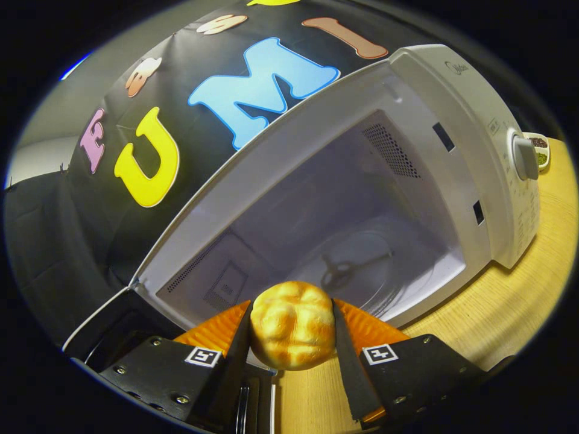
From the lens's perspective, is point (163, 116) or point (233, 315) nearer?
point (233, 315)

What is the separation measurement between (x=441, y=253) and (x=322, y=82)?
1.570 ft

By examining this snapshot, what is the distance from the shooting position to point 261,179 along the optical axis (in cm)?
12.1

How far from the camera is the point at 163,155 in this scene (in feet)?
1.573

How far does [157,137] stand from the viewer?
465mm

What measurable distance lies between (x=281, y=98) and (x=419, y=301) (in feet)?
1.691

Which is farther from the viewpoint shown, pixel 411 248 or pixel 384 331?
pixel 411 248

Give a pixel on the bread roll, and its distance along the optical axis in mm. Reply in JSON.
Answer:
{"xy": [293, 324], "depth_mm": 99}

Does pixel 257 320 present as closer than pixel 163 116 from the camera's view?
Yes

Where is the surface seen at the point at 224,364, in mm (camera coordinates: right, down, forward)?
(-28, 72, 58)

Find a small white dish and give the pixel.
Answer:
(540, 151)

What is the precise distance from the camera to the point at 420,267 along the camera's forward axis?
0.567 feet

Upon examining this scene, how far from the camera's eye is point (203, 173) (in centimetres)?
48.4

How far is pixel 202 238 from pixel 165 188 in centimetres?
49.5

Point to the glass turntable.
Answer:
(369, 265)

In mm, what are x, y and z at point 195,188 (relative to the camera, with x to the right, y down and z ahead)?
(-257, -92, 496)

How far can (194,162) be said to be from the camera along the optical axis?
0.478 m

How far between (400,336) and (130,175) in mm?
781

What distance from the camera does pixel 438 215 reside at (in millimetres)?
143

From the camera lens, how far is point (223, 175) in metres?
0.120

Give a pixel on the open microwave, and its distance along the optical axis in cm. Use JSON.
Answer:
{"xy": [414, 151], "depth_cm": 11.5}
